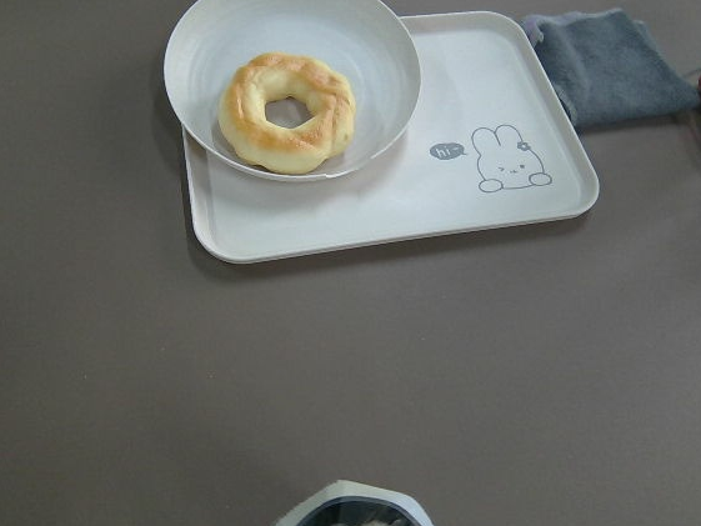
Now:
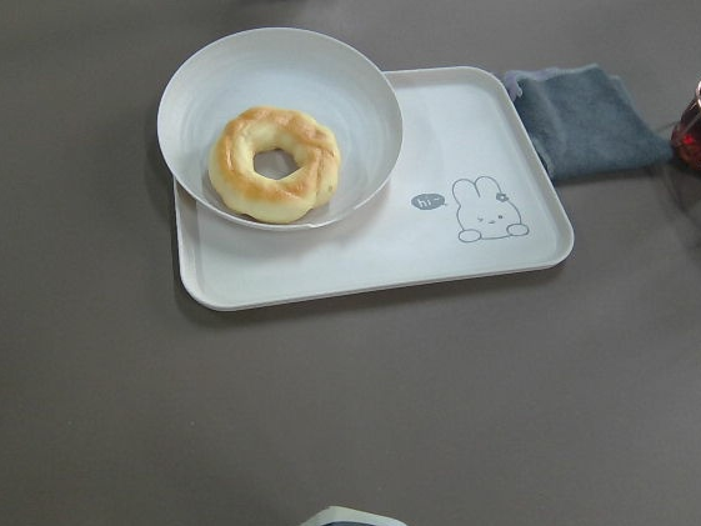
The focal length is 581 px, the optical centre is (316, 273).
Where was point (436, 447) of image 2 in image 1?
[460, 400]
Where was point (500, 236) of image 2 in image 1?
[522, 186]
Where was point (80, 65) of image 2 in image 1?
[81, 13]
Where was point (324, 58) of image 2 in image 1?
[336, 1]
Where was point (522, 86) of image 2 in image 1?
[544, 31]
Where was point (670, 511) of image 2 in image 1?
[699, 462]
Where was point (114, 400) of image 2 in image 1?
[128, 355]
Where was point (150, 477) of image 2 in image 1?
[168, 432]
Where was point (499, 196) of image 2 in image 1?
[520, 145]
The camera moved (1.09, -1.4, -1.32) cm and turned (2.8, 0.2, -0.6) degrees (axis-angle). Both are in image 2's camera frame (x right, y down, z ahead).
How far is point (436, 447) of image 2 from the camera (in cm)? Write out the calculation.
Same point in image 1: (460, 400)
Lens distortion: small
Corrected for the turn = (460, 400) rotated by (-2.8, -0.2, 0.6) degrees = (458, 431)
Parallax in x = 458 - 436 = 22 px
Pixels from centre = 458 - 316 = 142 px
Depth = (focal length · move right - pixels from centre · move ahead) / parallax = (581 · 1.09 - 142 · (-1.32)) / 22 = (633.29 - (-187.44)) / 22 = 820.73 / 22 = 37.3 cm
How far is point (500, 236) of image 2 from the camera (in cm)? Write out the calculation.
Same point in image 1: (522, 186)
Lens distortion: small
Corrected for the turn = (522, 186) rotated by (-2.8, -0.2, 0.6) degrees = (519, 217)
Parallax in x = 519 - 500 = 19 px
Pixels from centre = 519 - 316 = 203 px
Depth = (focal length · move right - pixels from centre · move ahead) / parallax = (581 · 1.09 - 203 · (-1.32)) / 19 = (633.29 - (-267.96)) / 19 = 901.25 / 19 = 47.4 cm
